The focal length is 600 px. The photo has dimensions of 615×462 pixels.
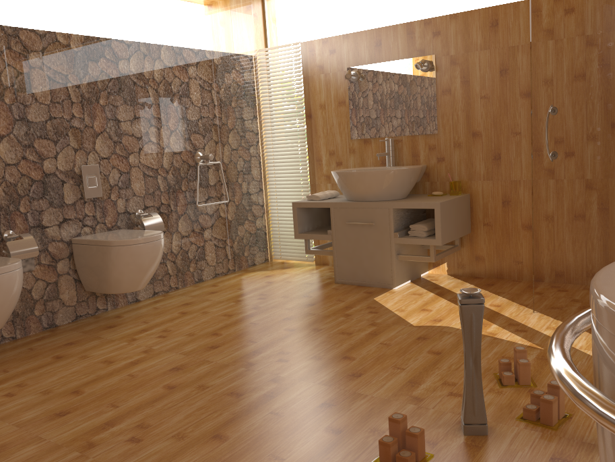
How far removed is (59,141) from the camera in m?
3.52

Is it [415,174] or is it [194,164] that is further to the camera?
[194,164]

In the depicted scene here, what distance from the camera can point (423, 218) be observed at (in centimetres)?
419

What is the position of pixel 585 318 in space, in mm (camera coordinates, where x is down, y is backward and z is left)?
(186, -1260, -591)

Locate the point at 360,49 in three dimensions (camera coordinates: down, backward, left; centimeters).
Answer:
(-131, -433, -38)

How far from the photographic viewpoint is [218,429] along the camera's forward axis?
2.11 metres

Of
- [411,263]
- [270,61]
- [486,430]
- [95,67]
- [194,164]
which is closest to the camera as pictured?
[486,430]

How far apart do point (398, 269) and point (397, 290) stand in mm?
140

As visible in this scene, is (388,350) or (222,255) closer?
(388,350)

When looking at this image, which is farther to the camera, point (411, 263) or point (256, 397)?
point (411, 263)

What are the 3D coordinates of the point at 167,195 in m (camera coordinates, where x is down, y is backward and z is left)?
(-0.25, -4.19, 0.98)

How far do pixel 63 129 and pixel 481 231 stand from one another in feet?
8.90

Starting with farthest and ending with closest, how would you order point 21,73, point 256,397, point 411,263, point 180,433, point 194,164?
point 194,164, point 411,263, point 21,73, point 256,397, point 180,433

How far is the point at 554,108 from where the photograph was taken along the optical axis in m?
2.98

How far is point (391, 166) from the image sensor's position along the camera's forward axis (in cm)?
421

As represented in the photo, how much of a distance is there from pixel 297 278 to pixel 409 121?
139 cm

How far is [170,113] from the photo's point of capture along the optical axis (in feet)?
13.7

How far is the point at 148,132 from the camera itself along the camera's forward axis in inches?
159

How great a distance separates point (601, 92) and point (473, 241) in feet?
4.36

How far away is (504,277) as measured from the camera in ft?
13.0

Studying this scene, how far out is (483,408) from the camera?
1.92 metres

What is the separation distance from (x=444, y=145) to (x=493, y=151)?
1.11 feet

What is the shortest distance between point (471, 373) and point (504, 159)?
2255 mm
